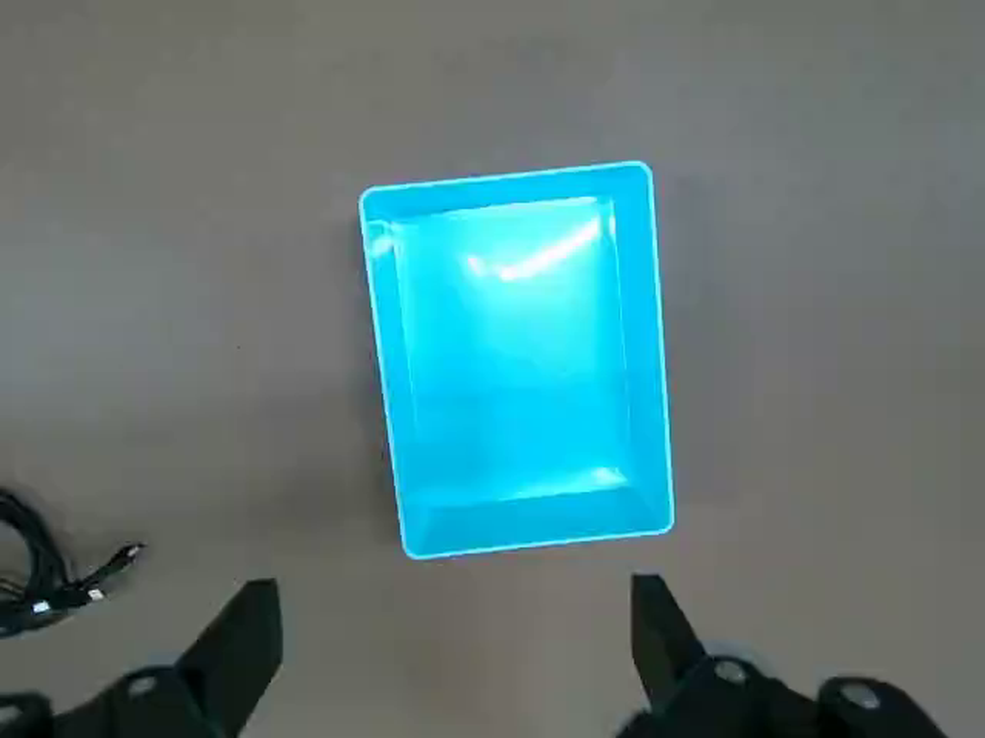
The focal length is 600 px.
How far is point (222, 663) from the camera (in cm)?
10.9
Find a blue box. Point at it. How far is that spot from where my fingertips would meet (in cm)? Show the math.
Where the fingertips would meet: pixel (461, 580), depth ≈ 15.6 cm
Blue box: pixel (514, 352), depth ≈ 60.2 cm
Ahead = object depth - fingertip depth = 60.2 - 15.6 = 44.6 cm
Right of the fingertips ≈ 2.9 cm
Down from the fingertips ≈ -7.4 cm
Straight-line distance = √(ahead² + right² + down²) = √(44.6² + 2.9² + (-7.4)²) = 45.3 cm
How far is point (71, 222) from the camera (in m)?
0.579
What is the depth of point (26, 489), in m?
0.614
